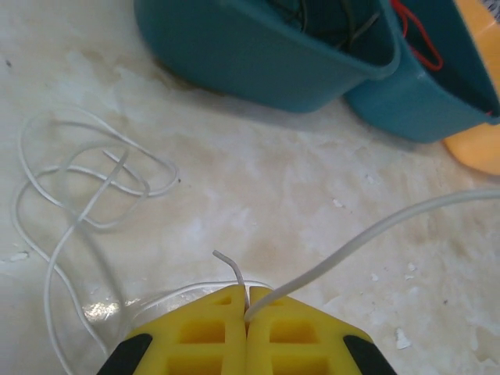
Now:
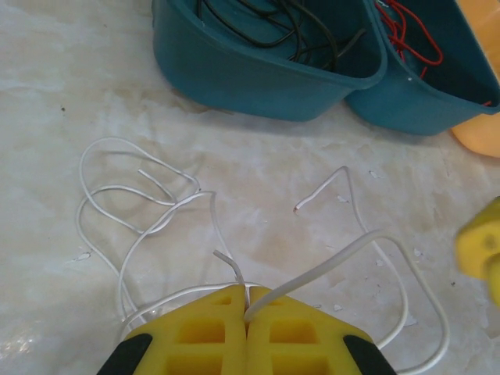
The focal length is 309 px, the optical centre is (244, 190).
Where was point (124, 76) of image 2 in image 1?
[95, 36]
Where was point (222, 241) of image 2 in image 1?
[202, 244]
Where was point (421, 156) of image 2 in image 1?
[416, 164]
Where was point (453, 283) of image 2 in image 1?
[445, 302]
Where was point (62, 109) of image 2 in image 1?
[8, 64]
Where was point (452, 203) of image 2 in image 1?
[444, 216]
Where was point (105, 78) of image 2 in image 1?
[69, 34]
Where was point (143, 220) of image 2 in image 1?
[105, 213]
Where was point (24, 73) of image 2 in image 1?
out of view
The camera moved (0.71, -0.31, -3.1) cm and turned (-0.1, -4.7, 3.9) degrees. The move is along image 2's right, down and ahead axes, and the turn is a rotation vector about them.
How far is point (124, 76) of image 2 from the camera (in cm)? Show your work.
In image 1: (95, 36)
Lens distortion: small
Without the rotation = (95, 36) rotated by (0.1, 4.7, -3.9) degrees = (115, 50)
Shift in y = 50 - 76 = -26 px
Pixels from centre = 50 - 190 = -140 px
Depth = (focal length * move down - pixels from centre * move ahead) / shift = (309 * (-0.31) - (-140) * (-3.1)) / (-26) = (-95.79 - 434) / (-26) = -529.79 / (-26) = 20.4 cm
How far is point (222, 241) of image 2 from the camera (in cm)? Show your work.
In image 1: (202, 244)
Lens distortion: small
Without the rotation = (202, 244) rotated by (0.1, 4.7, -3.9) degrees = (231, 245)
Shift in x = 231 - 222 = 9 px, too small to triangulate
Estimated depth ~ 18.1 cm
